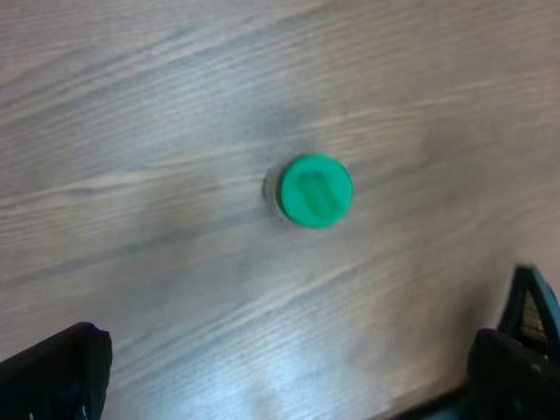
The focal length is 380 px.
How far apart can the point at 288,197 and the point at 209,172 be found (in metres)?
0.11

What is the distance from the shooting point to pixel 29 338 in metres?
0.37

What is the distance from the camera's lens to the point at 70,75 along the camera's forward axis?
35.5cm

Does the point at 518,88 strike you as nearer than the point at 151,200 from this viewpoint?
No

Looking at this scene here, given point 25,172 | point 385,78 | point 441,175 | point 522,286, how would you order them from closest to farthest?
point 522,286
point 25,172
point 385,78
point 441,175

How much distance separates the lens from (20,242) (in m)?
0.36

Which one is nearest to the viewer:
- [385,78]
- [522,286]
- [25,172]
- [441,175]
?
[522,286]

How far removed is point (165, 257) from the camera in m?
0.39

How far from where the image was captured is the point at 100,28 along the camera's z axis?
0.36 m

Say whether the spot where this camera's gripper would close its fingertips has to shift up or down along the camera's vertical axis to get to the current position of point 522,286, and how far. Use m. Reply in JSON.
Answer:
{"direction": "down", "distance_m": 0.021}

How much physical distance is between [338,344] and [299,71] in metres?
0.31

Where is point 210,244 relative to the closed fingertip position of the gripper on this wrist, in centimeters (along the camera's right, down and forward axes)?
(-7.3, 0.2, 30.4)

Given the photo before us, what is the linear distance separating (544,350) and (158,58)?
40.6 centimetres

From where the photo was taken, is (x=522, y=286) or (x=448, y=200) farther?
(x=448, y=200)

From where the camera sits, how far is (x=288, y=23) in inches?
15.52

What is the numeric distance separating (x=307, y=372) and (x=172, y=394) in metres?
0.15

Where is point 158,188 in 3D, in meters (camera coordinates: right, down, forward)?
(-0.122, -0.022, 0.382)

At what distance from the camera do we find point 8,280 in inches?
14.20

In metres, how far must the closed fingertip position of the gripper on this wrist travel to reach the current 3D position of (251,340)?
0.34

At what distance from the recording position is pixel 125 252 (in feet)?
1.25

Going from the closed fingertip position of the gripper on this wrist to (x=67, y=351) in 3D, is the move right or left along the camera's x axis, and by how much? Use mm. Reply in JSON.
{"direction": "left", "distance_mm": 47}

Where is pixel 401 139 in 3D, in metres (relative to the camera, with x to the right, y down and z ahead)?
(0.141, -0.081, 0.435)

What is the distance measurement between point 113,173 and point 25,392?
330mm

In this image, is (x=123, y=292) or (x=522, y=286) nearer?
(x=522, y=286)

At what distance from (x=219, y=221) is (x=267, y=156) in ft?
0.28

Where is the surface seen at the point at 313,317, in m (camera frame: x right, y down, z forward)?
(0.038, 0.123, 0.432)

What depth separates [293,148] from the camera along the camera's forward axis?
0.41 m
